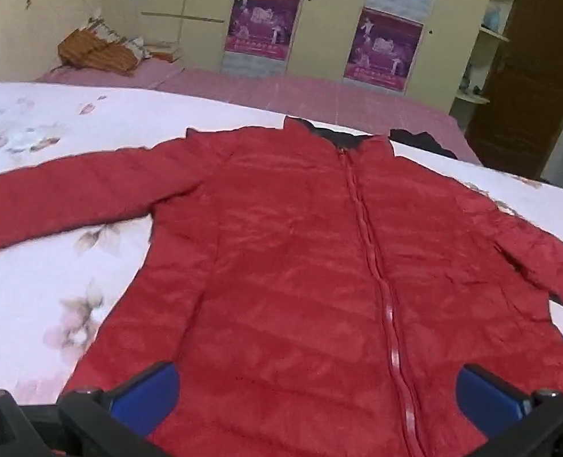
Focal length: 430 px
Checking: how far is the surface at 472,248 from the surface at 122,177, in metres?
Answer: 0.454 metres.
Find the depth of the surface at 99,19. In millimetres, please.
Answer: 1768 millimetres.
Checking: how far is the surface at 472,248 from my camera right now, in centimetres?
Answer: 53.3 centimetres.
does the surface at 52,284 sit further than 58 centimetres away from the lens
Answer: No.
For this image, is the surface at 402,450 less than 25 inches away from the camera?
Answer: Yes.
